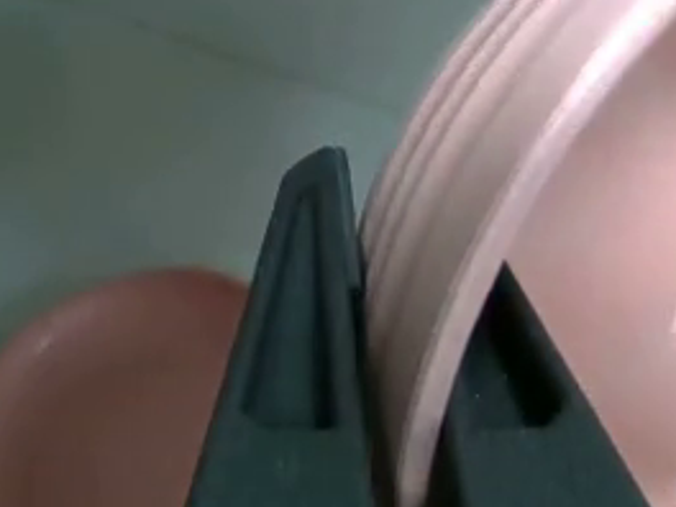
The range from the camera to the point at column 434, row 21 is thirteen inches.
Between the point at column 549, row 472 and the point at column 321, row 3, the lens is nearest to the point at column 549, row 472.
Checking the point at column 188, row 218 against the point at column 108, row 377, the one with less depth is the point at column 108, row 377.
